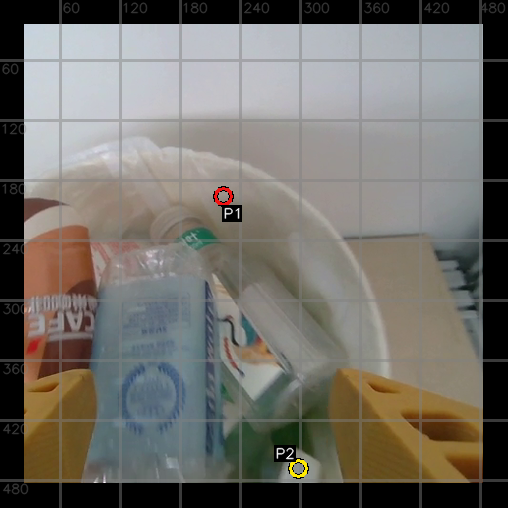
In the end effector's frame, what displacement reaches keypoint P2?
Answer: The move is 0.045 meters to the right, 0.118 meters down and 0.056 meters forward.
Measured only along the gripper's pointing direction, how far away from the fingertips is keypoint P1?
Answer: Keypoint P1: 0.174 meters.
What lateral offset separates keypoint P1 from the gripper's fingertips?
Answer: 0.005 meters to the right to line up with keypoint P1.
